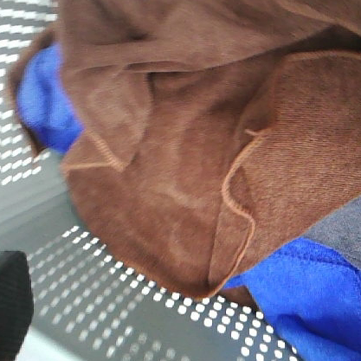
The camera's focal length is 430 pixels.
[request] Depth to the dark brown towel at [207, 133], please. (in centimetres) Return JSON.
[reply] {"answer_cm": 27.7}
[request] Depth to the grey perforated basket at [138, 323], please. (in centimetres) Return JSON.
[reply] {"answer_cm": 28.8}
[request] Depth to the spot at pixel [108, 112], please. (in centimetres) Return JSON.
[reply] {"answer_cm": 29.3}
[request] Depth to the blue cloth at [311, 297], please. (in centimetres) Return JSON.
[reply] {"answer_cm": 28.3}
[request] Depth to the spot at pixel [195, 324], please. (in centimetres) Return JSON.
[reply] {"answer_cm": 29.7}
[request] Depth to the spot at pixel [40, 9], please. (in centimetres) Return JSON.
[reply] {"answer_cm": 30.5}
